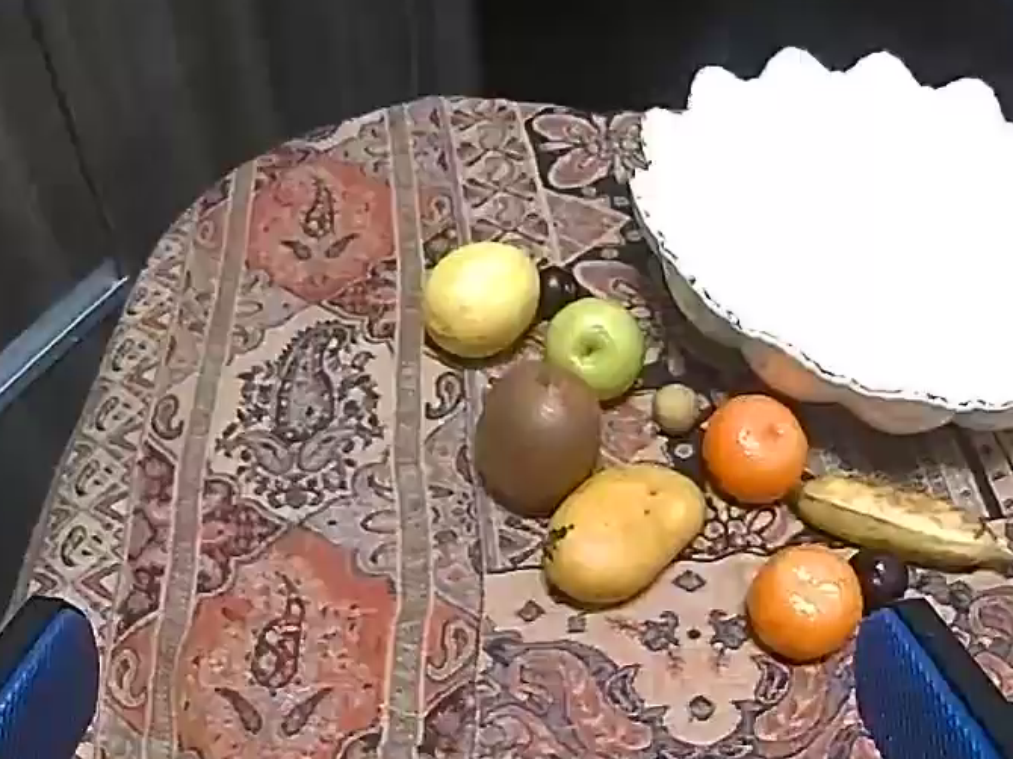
Q: Exchanging the mango with the spotted banana, does the mango travel toward the image's left or right side?
A. right
B. left
A: A
Q: If this picture were projected onto a translucent screen, which side would the spotted banana be on for someone watching from behind it: left or right?
A. left
B. right
A: A
Q: For a person standing opposite the camera and facing it, which side of the green apple is the orange near (758, 451) on from their point of view, right or left?
A. right
B. left
A: B
Q: Suppose the image is mirrored top-to-bottom; is the brown kiwi then positioned higher in it than the yellow lemon?
A. no
B. yes
A: B
Q: Wedging a spacer between the orange near (758, 451) and the yellow lemon, should it be placed just left or right of the orange near (758, 451) in the image?
A. left
B. right
A: A
